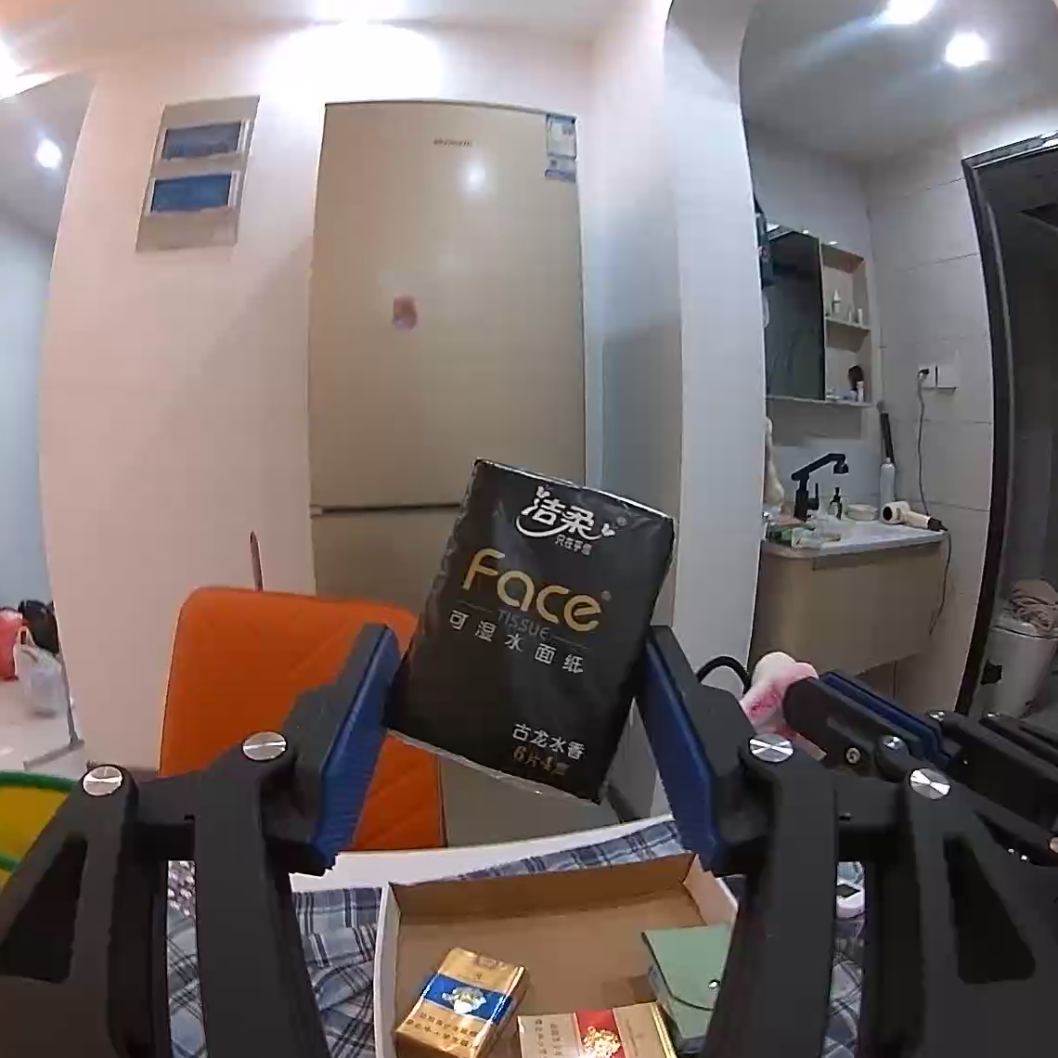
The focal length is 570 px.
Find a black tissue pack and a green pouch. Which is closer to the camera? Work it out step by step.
Black tissue pack: pixel (520, 672), depth ≈ 10.8 cm
Green pouch: pixel (690, 957), depth ≈ 26.2 cm
Depths: 10.8 < 26.2
Closer to the camera: black tissue pack
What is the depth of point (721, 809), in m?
0.069
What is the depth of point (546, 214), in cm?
104.5
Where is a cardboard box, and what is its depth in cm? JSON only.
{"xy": [571, 927], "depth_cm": 33.2}
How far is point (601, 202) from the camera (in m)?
1.582
